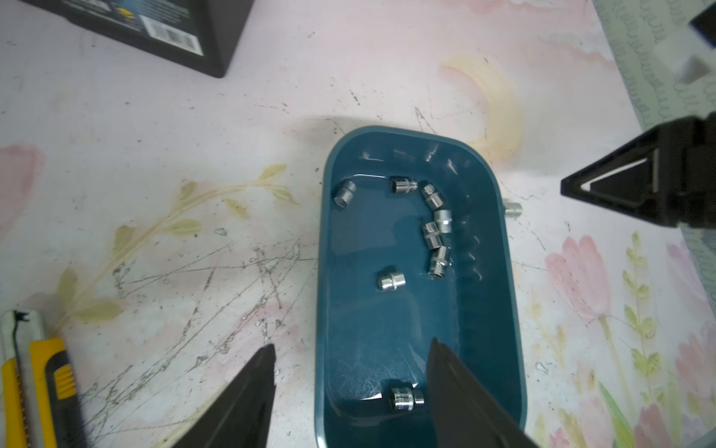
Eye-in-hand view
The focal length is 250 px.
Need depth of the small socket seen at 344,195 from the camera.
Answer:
24.3 cm
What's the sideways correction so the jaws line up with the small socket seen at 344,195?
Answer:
0.9 cm left
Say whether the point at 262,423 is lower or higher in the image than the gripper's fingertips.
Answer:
lower
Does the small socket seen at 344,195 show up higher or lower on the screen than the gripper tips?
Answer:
higher
